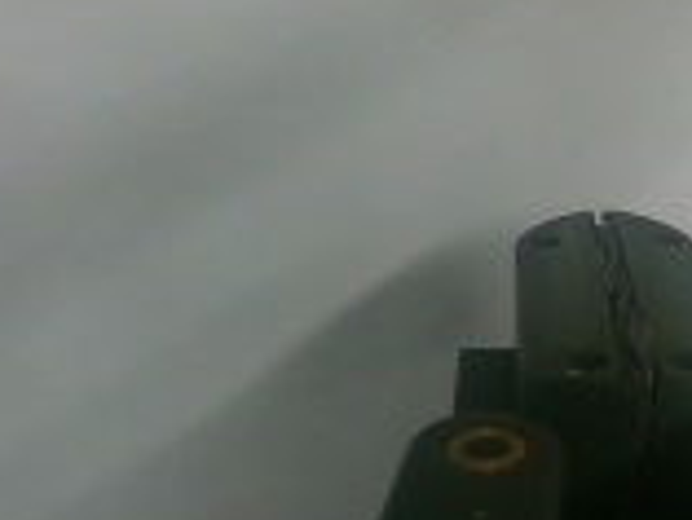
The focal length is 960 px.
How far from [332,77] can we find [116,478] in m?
0.06

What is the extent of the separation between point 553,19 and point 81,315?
0.07 meters

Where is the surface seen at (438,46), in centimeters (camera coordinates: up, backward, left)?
(2.9, -13.1, -1.3)

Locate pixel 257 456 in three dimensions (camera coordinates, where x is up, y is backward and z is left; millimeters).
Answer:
(-24, -118, 10)

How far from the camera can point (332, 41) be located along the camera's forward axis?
0.13 metres

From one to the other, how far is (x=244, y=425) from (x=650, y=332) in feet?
0.18

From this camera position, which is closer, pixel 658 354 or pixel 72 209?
pixel 658 354

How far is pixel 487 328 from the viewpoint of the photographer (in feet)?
0.39

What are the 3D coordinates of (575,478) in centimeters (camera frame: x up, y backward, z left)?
(-1.8, -7.7, -1.9)

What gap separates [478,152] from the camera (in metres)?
0.13

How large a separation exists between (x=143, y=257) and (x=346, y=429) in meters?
0.03

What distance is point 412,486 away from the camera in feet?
0.22

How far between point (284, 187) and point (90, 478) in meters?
0.04

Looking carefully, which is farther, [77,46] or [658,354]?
[77,46]

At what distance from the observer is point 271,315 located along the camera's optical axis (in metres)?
0.12

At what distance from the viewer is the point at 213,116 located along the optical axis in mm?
131

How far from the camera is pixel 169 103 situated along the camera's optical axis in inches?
5.18

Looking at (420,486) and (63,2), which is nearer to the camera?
(420,486)

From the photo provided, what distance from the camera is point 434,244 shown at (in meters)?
0.12

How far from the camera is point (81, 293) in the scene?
12.5 centimetres
